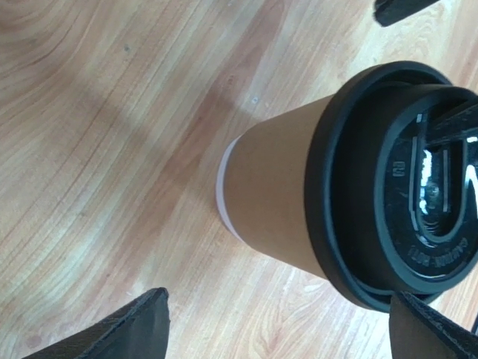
### How far to go forward till I'm level with the cup @ (x=279, y=191) (centimeters)?
Around 4.6cm

